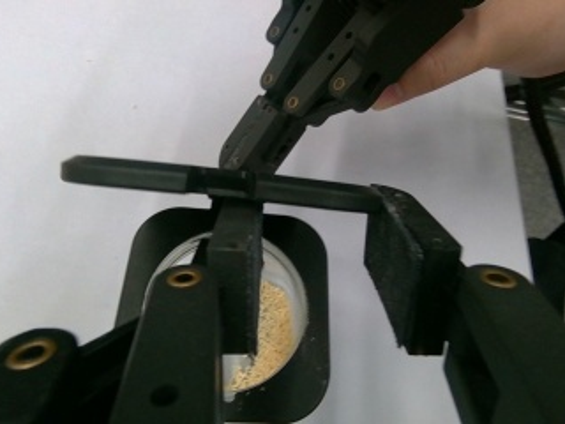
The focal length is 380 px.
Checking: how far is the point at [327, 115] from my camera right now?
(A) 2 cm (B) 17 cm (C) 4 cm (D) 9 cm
(B)
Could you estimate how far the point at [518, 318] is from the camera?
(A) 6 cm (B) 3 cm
(A)
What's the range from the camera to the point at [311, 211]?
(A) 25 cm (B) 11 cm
(A)
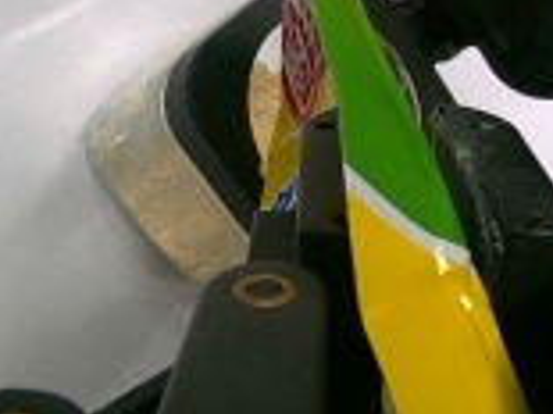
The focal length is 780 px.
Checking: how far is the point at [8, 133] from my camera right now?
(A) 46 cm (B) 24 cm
(B)
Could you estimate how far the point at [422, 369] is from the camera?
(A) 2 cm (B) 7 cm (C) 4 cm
(B)
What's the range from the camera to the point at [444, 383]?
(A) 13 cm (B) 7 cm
(B)
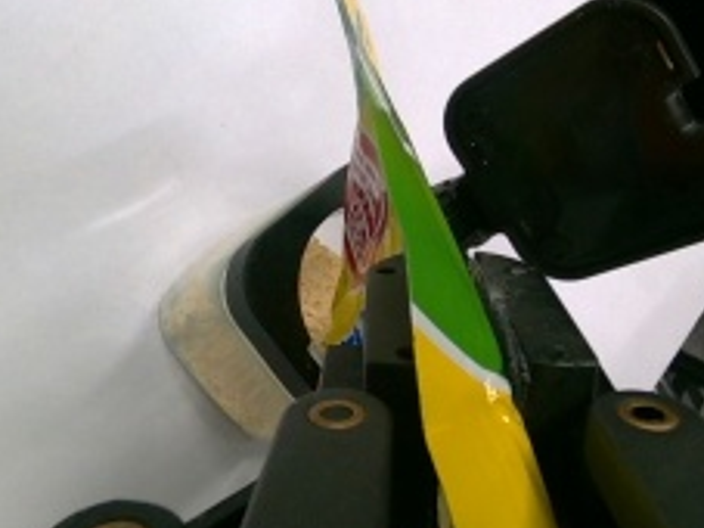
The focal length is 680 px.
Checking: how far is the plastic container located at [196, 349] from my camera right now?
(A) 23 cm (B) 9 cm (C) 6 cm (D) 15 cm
(A)
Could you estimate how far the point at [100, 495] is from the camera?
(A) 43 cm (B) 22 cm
(B)
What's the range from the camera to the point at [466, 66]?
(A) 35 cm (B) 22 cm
(A)
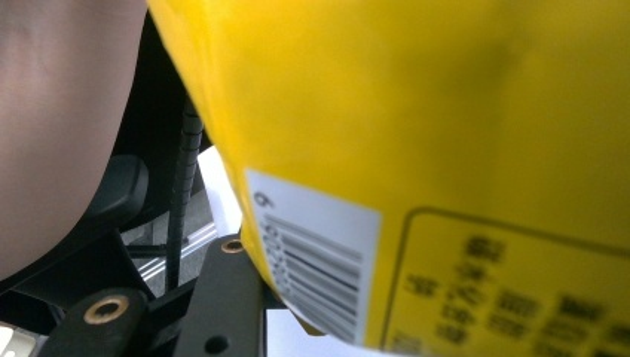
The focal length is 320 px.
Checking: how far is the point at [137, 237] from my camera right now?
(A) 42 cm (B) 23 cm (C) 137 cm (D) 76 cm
(C)
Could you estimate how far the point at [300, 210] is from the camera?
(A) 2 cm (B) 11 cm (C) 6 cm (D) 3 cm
(C)
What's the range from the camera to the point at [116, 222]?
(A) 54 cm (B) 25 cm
(B)
